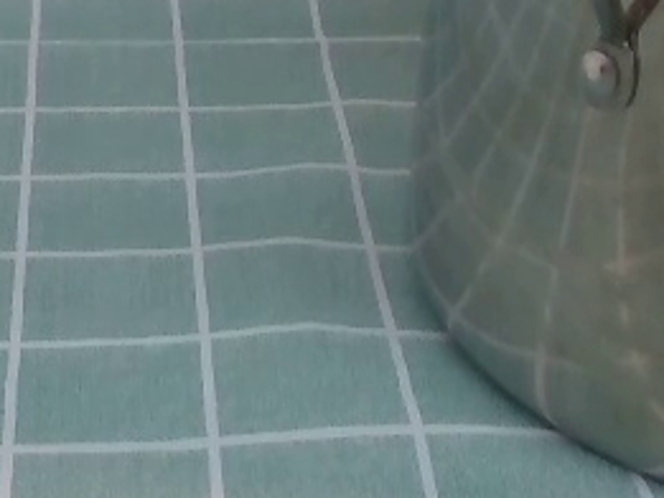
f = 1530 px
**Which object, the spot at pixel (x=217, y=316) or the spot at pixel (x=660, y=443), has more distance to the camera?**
spot at pixel (x=217, y=316)

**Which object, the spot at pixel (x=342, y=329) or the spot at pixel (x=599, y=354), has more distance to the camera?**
spot at pixel (x=342, y=329)

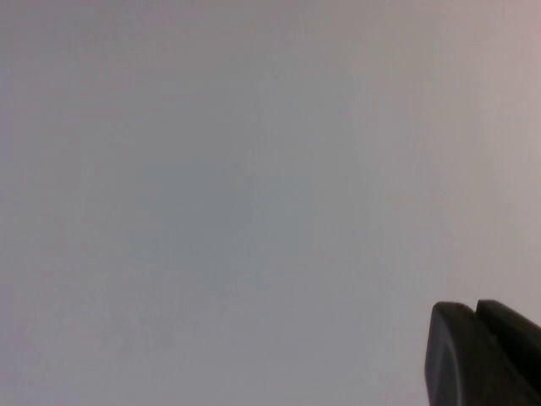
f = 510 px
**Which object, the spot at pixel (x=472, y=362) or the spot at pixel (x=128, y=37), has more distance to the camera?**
spot at pixel (x=128, y=37)

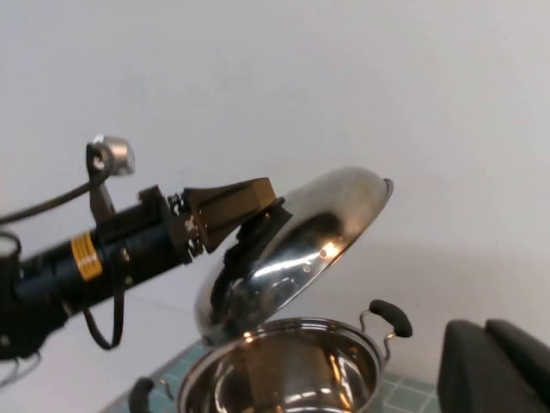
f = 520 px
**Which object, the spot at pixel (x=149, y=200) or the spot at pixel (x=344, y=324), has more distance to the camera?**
spot at pixel (x=344, y=324)

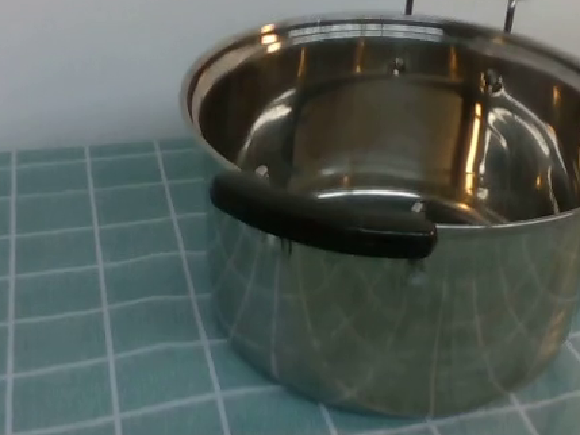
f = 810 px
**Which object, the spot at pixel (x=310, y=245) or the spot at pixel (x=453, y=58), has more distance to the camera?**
spot at pixel (x=453, y=58)

